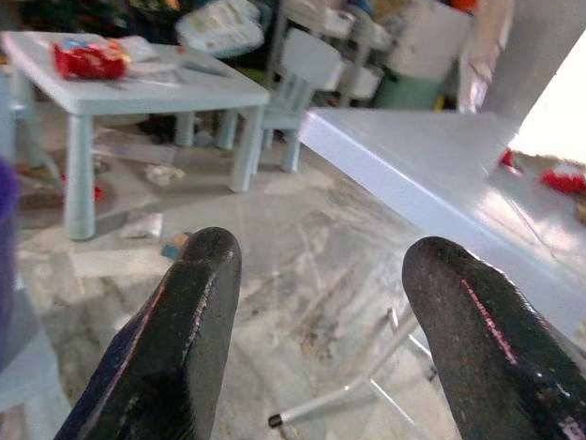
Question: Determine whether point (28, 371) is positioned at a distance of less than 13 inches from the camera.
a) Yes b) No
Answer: b

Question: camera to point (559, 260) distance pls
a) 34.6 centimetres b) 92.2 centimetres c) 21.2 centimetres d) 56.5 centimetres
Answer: a

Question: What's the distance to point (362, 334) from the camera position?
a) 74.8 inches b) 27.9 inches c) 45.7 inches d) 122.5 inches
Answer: c

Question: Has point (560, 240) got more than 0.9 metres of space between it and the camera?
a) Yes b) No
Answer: b

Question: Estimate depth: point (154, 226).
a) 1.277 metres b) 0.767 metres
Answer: a

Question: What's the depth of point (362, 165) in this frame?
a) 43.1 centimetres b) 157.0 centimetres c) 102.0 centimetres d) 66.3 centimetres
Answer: a

